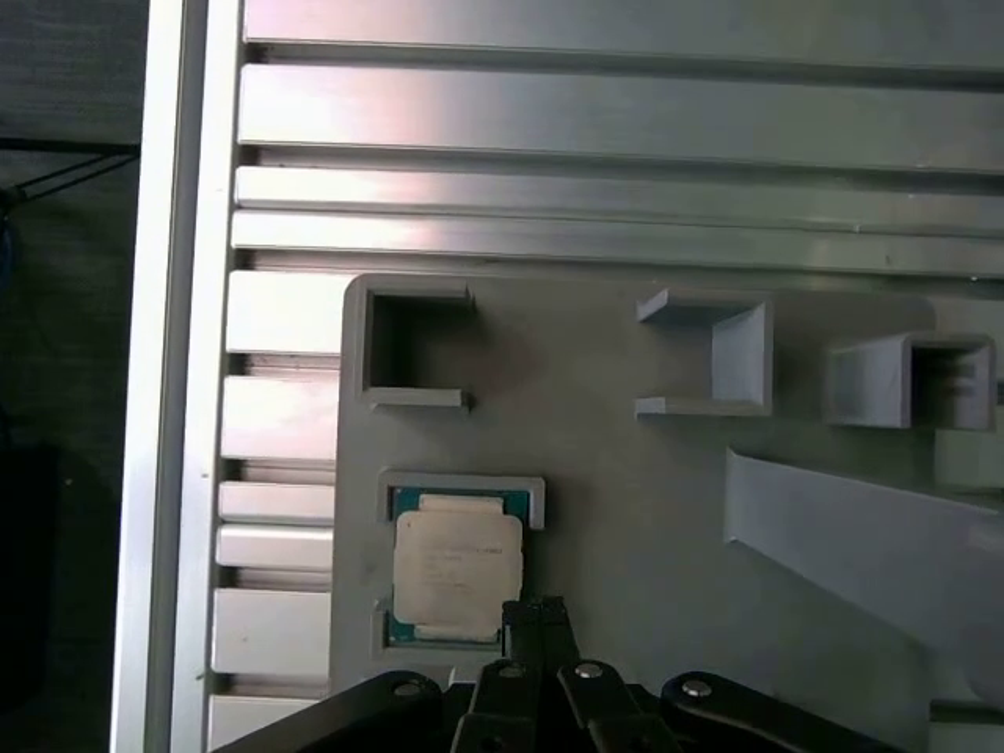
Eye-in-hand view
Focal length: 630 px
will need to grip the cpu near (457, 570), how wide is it Around 4.4 cm, I'd say.
